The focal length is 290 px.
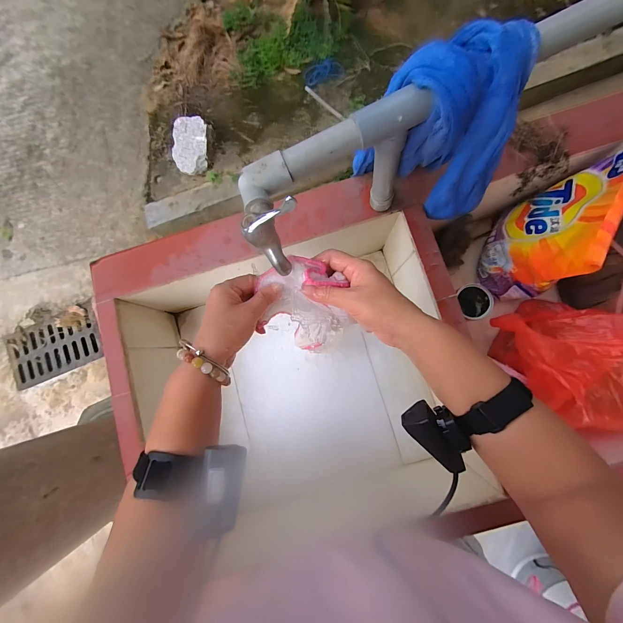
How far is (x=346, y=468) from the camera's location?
24.31 inches

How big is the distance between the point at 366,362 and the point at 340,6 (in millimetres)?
1550

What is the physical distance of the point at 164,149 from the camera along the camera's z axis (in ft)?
4.546

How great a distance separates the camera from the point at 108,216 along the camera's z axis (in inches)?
55.42

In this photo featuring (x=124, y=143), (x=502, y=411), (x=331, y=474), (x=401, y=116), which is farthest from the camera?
(x=124, y=143)

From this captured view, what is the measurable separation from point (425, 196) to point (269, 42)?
4.785 feet

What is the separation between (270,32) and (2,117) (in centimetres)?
130.6

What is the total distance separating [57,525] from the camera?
1.987 ft

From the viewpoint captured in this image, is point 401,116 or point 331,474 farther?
point 331,474

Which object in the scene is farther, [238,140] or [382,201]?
[238,140]

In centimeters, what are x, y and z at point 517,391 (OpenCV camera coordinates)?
(17.6, 6.9, 25.1)

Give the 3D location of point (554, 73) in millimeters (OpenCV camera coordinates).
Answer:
(1137, -1113, 1375)

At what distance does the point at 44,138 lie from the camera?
1.369 metres

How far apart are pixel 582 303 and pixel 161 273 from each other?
2.569 feet

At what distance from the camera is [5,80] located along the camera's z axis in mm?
1370

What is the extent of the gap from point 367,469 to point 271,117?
1.651m

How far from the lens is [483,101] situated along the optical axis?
0.295m

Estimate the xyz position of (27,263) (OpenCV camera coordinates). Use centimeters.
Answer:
(-134.2, -22.5, 139.0)

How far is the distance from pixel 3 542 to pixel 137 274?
0.521 metres

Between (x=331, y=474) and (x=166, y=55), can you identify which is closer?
(x=331, y=474)

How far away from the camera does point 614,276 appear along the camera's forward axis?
52.6cm

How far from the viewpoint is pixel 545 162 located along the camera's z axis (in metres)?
0.480

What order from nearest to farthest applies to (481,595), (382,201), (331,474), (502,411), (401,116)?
(481,595)
(502,411)
(401,116)
(382,201)
(331,474)
